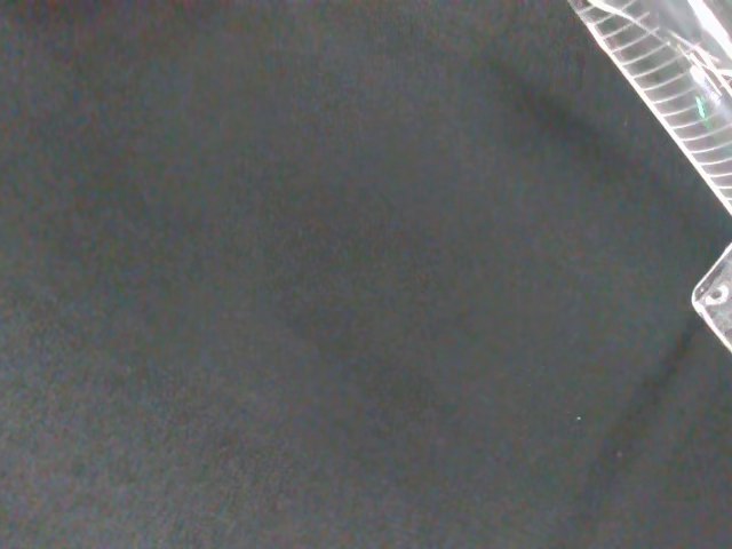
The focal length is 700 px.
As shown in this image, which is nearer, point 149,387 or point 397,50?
point 149,387

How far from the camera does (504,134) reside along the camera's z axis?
25.5cm

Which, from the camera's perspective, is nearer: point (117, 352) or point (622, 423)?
point (117, 352)

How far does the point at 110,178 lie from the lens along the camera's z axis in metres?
0.23

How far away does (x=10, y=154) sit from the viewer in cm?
23.1

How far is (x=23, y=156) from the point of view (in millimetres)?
231

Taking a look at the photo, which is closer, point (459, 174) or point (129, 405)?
point (129, 405)

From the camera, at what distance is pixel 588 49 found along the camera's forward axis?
263 millimetres

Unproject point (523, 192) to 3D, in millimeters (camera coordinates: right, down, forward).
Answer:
(56, -30, 254)

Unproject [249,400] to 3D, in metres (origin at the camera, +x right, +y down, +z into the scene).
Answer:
(-0.040, 0.042, 0.234)

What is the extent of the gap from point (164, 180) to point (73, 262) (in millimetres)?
40

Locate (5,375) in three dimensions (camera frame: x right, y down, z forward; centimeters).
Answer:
(-11.5, 3.2, 22.4)

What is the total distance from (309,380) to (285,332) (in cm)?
1.8

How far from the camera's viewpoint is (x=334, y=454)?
23.6cm

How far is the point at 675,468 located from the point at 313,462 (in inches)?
5.09

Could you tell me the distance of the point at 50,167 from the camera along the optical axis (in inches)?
9.14

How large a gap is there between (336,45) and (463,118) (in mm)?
52

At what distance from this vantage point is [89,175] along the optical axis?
0.23 m

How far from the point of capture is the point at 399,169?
0.25 meters

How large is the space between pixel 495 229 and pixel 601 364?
0.06 meters

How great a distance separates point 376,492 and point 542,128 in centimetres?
14.3
